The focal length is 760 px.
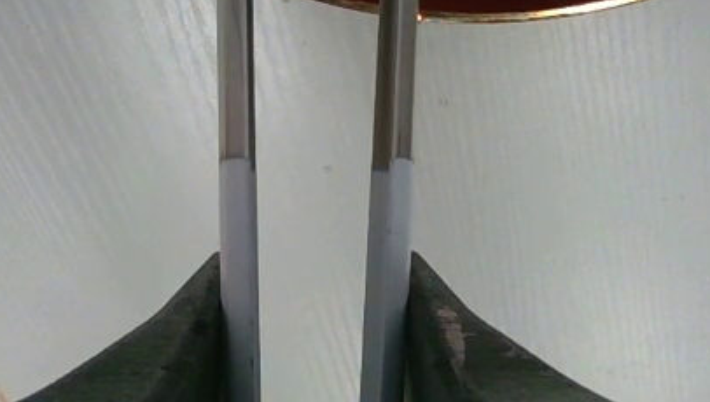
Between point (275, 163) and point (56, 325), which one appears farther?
point (56, 325)

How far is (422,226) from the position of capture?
261mm

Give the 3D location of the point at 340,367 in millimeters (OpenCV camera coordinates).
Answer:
(-6, 64, 294)

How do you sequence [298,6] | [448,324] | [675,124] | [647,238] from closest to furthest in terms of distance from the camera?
[448,324] < [298,6] < [675,124] < [647,238]

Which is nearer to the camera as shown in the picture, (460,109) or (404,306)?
(404,306)

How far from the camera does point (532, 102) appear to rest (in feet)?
0.784

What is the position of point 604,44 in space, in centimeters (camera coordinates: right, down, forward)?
(7.5, -4.7, 22.9)

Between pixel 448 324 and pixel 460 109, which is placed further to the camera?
pixel 460 109

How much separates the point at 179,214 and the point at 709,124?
176 mm

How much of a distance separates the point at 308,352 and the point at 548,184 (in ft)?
0.358

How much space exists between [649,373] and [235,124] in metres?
0.244

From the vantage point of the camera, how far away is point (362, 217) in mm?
259

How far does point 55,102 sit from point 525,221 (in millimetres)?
160

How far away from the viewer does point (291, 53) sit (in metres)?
0.228

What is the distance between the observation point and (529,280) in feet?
0.903

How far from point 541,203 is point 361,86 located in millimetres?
75

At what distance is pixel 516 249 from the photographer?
268mm

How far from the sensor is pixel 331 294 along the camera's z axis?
0.903ft

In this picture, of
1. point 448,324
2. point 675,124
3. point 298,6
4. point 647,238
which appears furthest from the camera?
point 647,238

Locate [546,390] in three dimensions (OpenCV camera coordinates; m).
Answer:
(0.020, 0.020, 0.082)

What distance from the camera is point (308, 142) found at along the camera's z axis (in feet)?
0.798

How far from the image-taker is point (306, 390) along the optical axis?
0.984 ft

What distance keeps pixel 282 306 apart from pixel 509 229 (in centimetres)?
8.6
